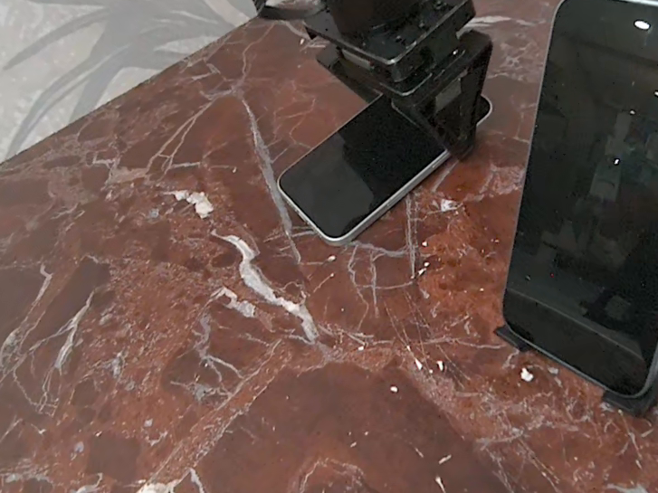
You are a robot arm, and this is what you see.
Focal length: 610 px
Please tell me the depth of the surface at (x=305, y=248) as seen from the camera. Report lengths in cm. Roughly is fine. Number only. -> 40
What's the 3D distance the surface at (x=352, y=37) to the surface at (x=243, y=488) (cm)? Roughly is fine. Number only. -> 23
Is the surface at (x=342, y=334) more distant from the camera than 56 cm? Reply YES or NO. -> NO.
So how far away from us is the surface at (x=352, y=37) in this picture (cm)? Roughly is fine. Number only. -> 35
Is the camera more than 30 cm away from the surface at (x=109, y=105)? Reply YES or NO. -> YES.
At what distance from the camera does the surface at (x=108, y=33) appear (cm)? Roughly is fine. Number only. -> 67
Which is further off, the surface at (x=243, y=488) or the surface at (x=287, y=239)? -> surface at (x=287, y=239)
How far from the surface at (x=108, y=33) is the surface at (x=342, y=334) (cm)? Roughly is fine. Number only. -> 48
